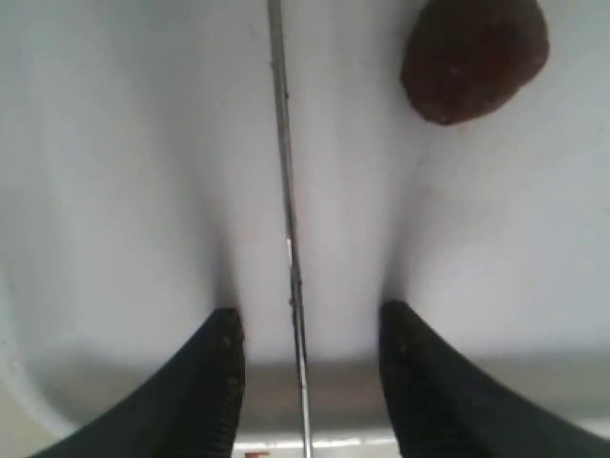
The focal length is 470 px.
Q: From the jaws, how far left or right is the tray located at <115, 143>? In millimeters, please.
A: left by 47 millimeters
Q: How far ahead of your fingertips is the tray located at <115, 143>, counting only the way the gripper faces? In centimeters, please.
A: approx. 1.2 centimeters
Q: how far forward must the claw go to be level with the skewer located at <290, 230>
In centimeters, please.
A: approx. 0.8 centimeters
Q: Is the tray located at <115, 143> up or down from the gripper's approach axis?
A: up
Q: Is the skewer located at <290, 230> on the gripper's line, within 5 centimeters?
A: yes
